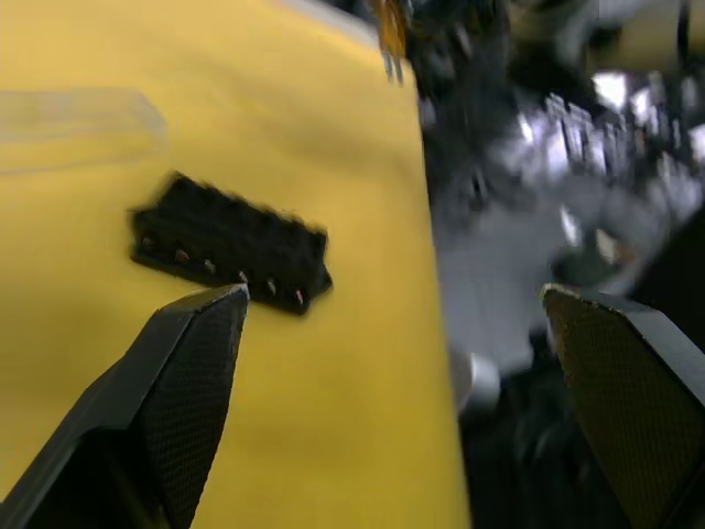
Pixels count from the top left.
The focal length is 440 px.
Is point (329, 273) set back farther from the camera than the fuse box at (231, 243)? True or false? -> True
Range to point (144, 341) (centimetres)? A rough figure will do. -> 7 cm
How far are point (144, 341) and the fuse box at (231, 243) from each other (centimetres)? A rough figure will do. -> 14 cm
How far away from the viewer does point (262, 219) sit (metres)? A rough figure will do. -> 0.22 m
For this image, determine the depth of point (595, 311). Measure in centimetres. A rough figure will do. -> 8 cm
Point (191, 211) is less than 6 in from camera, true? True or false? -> False
